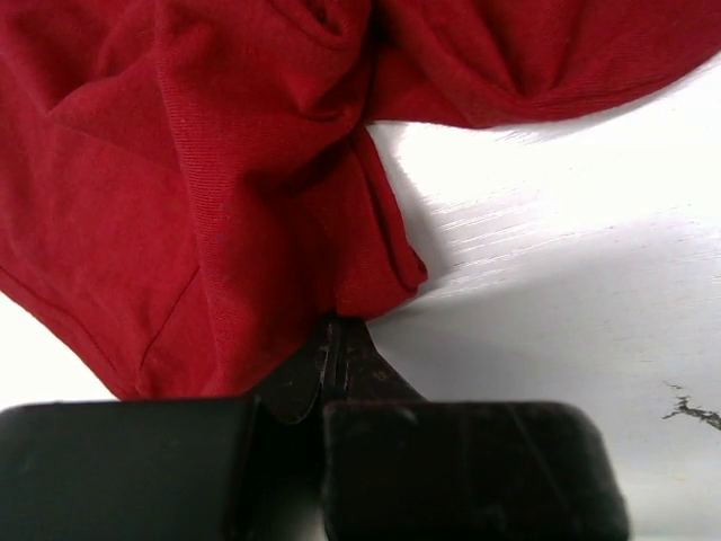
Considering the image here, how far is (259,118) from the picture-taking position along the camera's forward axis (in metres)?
0.11

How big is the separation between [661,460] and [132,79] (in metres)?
0.18

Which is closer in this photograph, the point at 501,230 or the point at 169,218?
the point at 501,230

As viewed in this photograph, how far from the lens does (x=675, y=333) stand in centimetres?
10.5

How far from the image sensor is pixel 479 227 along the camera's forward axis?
0.12 m

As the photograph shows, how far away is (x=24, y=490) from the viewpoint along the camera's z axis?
3.1cm

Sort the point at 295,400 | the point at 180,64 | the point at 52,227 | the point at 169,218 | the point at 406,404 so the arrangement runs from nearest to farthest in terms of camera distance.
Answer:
the point at 406,404 < the point at 295,400 < the point at 180,64 < the point at 169,218 < the point at 52,227

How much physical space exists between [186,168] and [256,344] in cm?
5.1

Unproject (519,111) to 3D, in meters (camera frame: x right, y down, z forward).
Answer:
(0.036, -0.038, 0.100)

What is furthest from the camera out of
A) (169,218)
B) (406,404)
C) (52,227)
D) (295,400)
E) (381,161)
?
(52,227)

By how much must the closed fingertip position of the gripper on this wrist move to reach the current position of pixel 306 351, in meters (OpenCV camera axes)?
(-0.008, 0.002, -0.041)

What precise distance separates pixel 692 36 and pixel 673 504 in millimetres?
114

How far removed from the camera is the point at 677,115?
0.09m

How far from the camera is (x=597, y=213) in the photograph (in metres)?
0.11

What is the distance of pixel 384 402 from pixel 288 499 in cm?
3.2

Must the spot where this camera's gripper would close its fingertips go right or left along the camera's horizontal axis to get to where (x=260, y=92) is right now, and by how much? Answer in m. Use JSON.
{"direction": "left", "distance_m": 0.020}

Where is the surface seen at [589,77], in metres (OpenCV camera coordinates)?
(0.048, -0.043, 0.093)

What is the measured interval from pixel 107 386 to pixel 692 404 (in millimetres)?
239

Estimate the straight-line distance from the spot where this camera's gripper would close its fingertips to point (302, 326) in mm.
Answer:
19

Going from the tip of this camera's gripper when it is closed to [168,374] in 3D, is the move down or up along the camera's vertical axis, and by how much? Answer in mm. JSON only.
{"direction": "down", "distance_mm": 27}

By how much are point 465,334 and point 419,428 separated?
100 millimetres

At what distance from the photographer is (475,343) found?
0.13 m

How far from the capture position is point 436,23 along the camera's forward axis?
0.10 m

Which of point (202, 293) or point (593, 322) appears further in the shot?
point (202, 293)

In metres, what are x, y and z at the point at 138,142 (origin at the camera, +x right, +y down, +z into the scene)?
(-0.074, -0.044, 0.143)

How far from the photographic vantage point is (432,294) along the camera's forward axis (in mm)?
131

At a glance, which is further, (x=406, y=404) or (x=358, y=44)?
(x=358, y=44)
